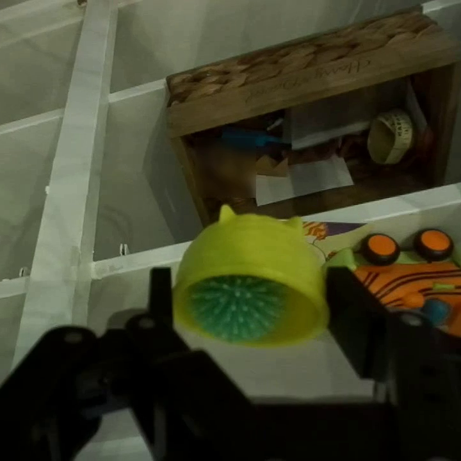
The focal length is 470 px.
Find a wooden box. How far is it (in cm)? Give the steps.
Position in the image: (395, 47)
Endpoints: (181, 162), (460, 87)
Apparent size = sqrt((460 - 181)^2 + (162 - 87)^2) = 289 px
Actual size: about 29.4 cm
Depth = focal length * actual size / apparent size = 470 * 29.4 / 289 = 47.8 cm
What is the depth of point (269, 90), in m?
0.495
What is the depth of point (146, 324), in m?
0.122
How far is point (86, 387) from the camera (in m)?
0.112
